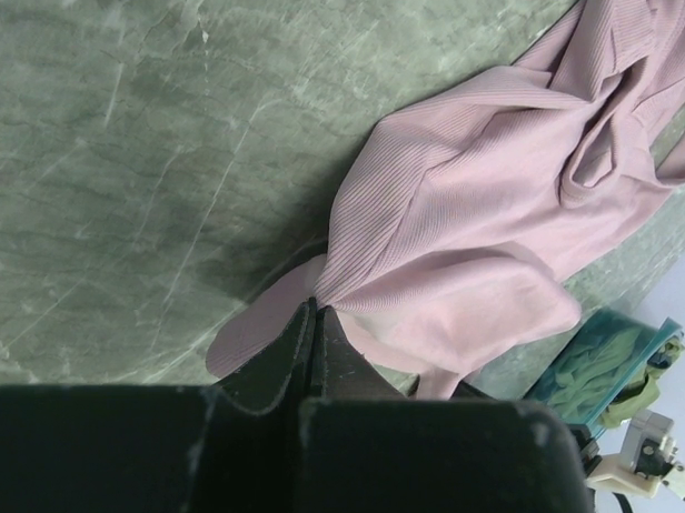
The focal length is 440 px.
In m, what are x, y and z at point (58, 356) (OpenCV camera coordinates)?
(-0.114, 0.040, 0.171)

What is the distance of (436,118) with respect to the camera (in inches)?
8.48

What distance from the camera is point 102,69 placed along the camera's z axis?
12.9cm

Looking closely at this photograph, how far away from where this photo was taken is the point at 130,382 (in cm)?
20.0

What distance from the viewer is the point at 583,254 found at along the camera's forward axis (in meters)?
0.41

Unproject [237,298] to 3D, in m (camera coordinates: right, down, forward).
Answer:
(-0.051, 0.020, 0.210)

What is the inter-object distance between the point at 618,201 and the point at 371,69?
302mm

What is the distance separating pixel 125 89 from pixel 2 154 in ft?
0.13

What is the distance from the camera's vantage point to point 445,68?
8.21 inches

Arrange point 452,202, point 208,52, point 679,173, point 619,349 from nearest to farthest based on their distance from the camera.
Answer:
point 208,52 → point 452,202 → point 679,173 → point 619,349

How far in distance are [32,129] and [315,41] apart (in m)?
0.10

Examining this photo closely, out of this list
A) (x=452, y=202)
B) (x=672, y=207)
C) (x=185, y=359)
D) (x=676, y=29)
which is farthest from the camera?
(x=672, y=207)

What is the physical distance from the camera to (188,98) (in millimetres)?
148

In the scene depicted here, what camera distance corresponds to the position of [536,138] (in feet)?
0.81

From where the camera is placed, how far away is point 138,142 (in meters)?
0.15

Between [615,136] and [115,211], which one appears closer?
[115,211]

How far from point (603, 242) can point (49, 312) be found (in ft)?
1.45

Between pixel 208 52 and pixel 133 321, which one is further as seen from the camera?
pixel 133 321

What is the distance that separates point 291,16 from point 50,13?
0.07 meters

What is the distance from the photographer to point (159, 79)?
0.14m

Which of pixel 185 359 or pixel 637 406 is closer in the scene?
pixel 185 359

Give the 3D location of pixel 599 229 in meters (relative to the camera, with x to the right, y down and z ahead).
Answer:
(0.229, -0.024, 0.387)

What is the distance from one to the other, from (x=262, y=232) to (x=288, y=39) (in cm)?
8.1
